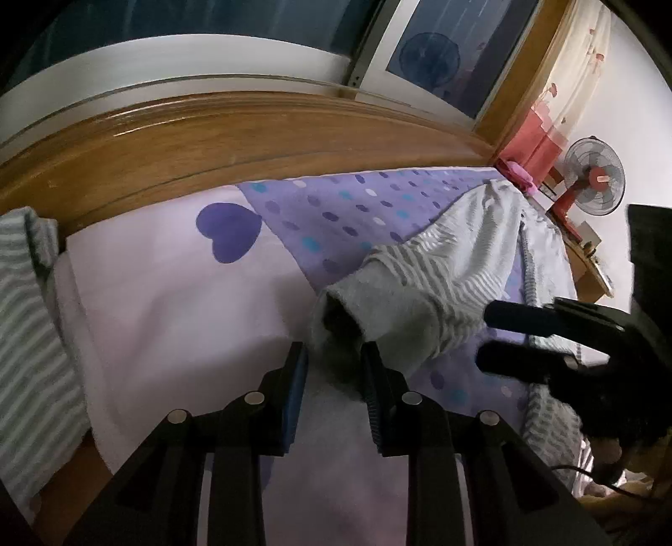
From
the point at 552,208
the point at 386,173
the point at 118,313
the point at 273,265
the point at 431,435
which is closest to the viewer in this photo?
the point at 431,435

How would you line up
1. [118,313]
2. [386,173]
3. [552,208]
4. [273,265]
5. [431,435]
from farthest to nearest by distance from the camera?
[552,208] → [386,173] → [273,265] → [118,313] → [431,435]

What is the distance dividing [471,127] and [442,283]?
85.7 cm

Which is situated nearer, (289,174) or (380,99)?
(289,174)

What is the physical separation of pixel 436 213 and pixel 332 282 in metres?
0.191

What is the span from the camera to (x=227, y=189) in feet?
0.509

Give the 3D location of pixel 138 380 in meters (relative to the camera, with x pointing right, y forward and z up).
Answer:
(-0.083, 0.078, -0.040)

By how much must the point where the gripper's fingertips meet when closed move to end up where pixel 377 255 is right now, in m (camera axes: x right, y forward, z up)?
(0.026, 0.030, 0.053)

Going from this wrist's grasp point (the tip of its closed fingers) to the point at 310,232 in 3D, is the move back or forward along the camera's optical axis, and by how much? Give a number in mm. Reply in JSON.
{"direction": "forward", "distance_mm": 41}

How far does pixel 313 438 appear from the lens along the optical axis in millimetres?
99

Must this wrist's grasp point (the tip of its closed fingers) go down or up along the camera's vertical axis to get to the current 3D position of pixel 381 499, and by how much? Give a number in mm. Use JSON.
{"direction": "down", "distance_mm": 65}

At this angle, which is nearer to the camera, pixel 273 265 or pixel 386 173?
pixel 273 265

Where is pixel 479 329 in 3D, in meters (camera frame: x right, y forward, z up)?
(0.108, 0.173, -0.035)

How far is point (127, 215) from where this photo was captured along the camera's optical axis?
0.108m

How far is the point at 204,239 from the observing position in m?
0.129

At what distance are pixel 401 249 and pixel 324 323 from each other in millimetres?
88

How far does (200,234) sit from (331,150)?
14.9cm

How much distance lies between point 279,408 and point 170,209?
128 mm

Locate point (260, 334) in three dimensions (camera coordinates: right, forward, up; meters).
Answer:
(-0.036, 0.118, -0.024)

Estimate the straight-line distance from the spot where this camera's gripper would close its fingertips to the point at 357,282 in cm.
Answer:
3.7

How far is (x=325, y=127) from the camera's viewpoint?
0.192 m

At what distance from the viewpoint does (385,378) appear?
87mm

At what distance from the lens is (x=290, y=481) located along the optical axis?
83mm

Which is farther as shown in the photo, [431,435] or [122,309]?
[122,309]

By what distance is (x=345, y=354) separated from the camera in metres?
0.121

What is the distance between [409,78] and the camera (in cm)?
33.6

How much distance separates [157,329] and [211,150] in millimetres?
114
